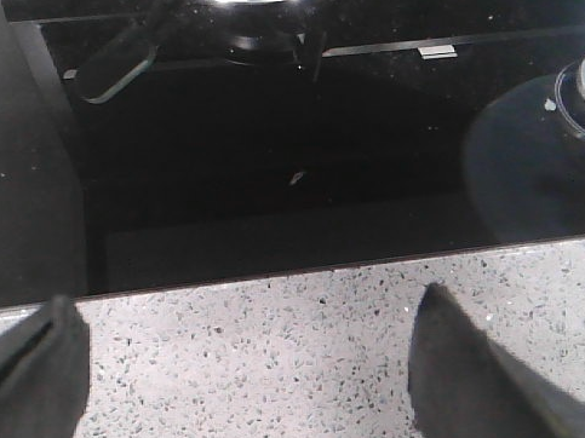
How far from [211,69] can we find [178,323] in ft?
0.44

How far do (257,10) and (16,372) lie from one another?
279mm

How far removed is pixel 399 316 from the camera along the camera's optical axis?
0.877ft

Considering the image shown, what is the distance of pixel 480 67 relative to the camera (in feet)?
1.06

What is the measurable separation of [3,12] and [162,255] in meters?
0.16

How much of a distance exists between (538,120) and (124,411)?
0.803 feet

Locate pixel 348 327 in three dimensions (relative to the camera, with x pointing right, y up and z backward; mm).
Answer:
(24, -48, -263)

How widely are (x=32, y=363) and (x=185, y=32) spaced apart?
10.23 inches

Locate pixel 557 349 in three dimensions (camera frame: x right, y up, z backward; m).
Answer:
(0.116, -0.057, -0.269)

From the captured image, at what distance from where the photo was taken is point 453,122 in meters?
0.31

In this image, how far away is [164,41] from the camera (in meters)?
0.31

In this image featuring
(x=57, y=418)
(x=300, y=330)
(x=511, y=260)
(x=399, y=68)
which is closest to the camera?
(x=57, y=418)

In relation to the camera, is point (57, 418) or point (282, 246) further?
point (282, 246)

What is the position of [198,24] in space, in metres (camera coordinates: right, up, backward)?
(-0.051, 0.105, -0.318)

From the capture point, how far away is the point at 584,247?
289mm

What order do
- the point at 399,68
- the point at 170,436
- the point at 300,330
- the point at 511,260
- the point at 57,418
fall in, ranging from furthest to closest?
the point at 399,68
the point at 511,260
the point at 300,330
the point at 170,436
the point at 57,418

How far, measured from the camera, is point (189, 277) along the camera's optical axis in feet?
0.86

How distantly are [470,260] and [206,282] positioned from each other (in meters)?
0.12

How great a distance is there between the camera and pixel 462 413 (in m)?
0.10

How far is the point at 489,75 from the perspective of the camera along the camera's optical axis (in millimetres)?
322

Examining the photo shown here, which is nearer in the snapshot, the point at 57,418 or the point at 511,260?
the point at 57,418

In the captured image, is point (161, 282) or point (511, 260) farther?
point (511, 260)

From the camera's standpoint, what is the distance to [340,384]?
0.25m
